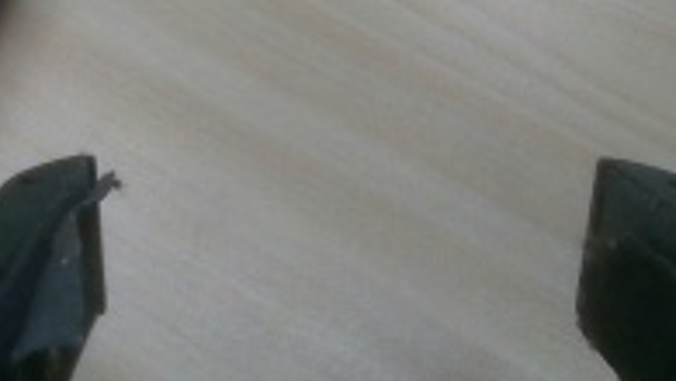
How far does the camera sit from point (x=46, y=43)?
approximately 15.9 cm
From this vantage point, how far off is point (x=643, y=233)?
approximately 9.0 cm
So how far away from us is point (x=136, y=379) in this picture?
approximately 12.9 cm
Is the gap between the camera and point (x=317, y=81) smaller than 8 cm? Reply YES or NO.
NO
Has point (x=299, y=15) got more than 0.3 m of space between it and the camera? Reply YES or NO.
NO
